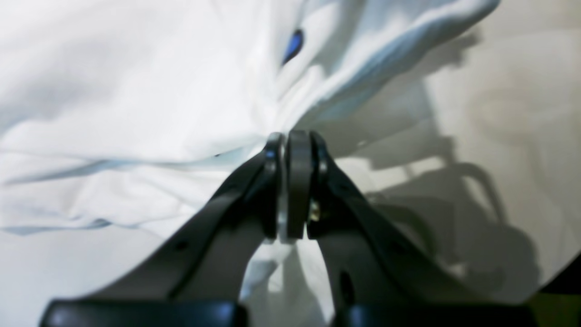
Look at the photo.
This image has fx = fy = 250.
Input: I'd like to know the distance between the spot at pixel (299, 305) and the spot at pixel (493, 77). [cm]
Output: 24.1
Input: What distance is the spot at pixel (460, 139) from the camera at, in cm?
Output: 19.6
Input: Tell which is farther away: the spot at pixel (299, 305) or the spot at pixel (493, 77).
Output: spot at pixel (493, 77)
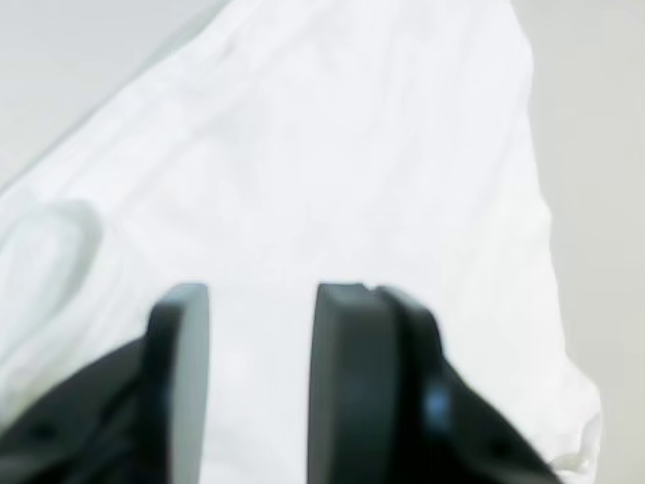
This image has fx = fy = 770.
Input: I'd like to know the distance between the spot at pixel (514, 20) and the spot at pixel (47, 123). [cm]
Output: 26.0
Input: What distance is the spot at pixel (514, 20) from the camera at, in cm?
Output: 38.8
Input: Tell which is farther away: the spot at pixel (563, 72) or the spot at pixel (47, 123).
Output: spot at pixel (563, 72)
